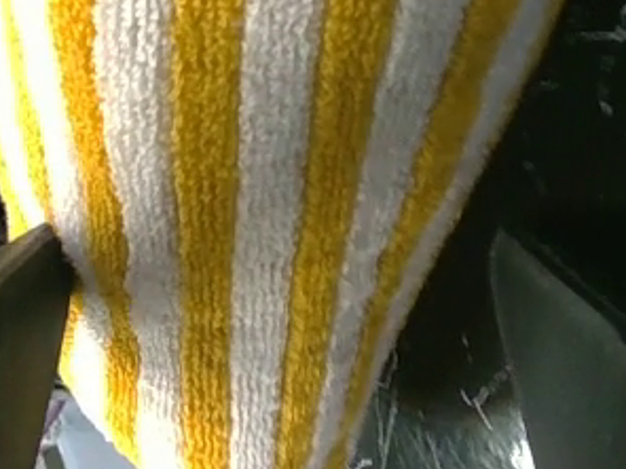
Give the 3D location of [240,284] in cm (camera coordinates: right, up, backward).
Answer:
(-1.1, -0.7, -12.7)

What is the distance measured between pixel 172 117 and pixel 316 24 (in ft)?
0.08

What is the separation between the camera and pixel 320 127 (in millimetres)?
108

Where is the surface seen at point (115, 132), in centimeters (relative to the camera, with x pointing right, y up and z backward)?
(-2.7, 1.4, -11.0)

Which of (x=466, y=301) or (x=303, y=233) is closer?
(x=303, y=233)

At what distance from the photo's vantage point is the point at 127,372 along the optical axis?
0.15 m

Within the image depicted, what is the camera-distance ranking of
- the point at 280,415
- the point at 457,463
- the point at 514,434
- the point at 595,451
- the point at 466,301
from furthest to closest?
the point at 457,463 → the point at 466,301 → the point at 280,415 → the point at 514,434 → the point at 595,451

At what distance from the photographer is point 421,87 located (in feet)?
0.35

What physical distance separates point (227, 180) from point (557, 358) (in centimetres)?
4.8

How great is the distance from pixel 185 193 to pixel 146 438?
0.199 feet

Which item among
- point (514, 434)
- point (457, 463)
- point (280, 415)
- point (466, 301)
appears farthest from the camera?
point (457, 463)

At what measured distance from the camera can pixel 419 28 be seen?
0.10 metres

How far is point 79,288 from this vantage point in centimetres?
13.0

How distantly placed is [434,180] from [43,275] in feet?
0.19

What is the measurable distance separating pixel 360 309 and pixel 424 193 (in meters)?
0.02

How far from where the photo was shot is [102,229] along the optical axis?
124 millimetres

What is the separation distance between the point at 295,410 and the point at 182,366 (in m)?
0.02

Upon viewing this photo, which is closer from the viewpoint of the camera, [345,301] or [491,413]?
[345,301]

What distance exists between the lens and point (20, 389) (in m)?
0.10

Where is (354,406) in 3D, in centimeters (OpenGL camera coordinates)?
(0.8, -3.2, -16.1)

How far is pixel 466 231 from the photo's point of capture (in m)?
0.17

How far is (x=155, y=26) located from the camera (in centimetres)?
9.8
